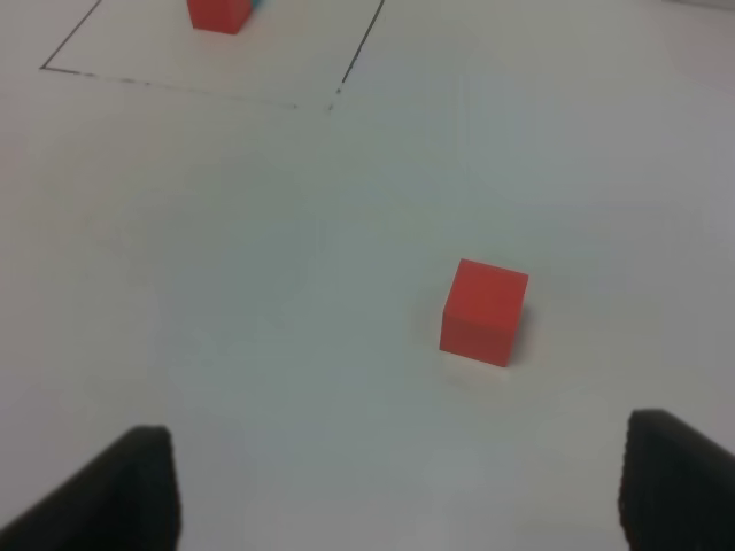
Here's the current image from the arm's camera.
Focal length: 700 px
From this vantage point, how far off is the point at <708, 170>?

48.7 centimetres

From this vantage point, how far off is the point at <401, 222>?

46.0 centimetres

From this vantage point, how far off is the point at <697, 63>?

56.5 centimetres

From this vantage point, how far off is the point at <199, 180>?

48.6 centimetres

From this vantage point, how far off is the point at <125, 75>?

56.3 centimetres

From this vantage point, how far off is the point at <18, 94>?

55.0 centimetres

